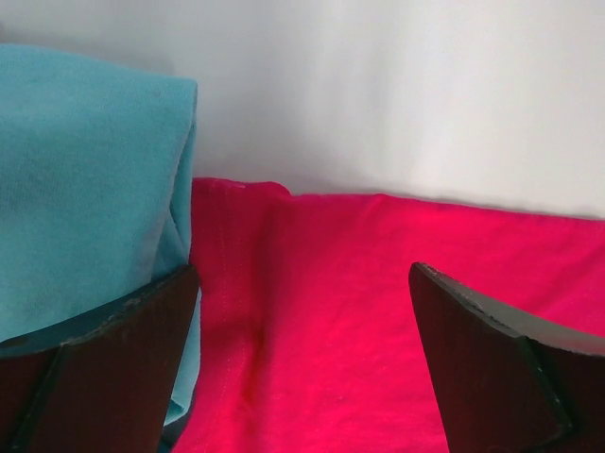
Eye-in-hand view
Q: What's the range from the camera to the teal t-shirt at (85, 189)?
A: About 10 centimetres.
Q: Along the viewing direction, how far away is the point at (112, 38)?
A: About 12 centimetres.
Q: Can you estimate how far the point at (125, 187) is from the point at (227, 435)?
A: About 13 centimetres.
